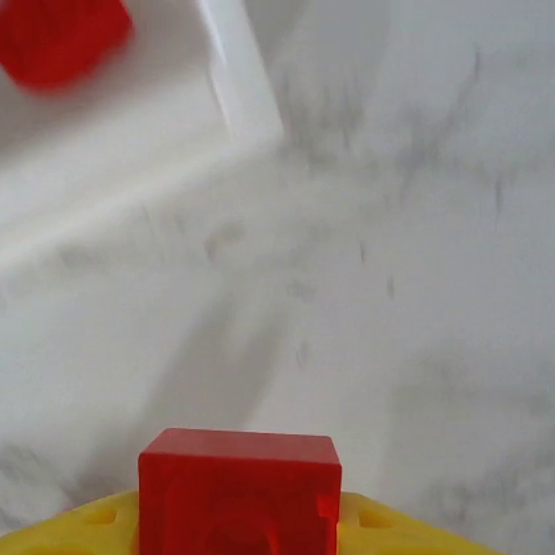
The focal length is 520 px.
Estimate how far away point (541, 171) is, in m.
0.165
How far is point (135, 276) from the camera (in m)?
0.188
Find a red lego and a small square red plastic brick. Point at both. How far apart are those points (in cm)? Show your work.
Red lego: pixel (49, 43), depth ~ 18.0 cm
Small square red plastic brick: pixel (237, 506), depth ~ 7.4 cm
Difference in the image plane ~ 13.9 cm
Depth difference = 18.0 - 7.4 = 10.6 cm
Total distance = sqrt(difference in the image plane**2 + depth difference**2) = sqrt(13.9**2 + 10.6**2) = 17.5 cm
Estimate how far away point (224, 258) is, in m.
0.182
